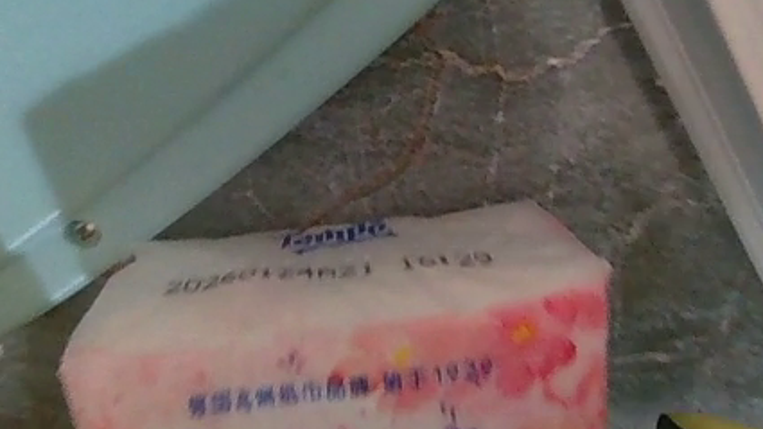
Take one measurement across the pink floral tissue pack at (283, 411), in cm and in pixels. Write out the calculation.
Real size ≈ 5.1 cm
Edge pixels: (70, 411), (605, 411)
Size in the image = 605 - 70 = 535 px
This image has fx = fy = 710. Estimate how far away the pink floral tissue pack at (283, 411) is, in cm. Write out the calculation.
Distance = focal length × real size / size in the image = 710 × 5.1 / 535 = 6.8 cm
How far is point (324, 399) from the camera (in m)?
0.06
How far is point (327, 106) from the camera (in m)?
0.09
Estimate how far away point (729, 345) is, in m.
0.10
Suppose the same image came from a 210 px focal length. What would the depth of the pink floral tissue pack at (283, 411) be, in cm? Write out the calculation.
Distance = focal length × real size / size in the image = 210 × 5.1 / 535 = 2.0 cm
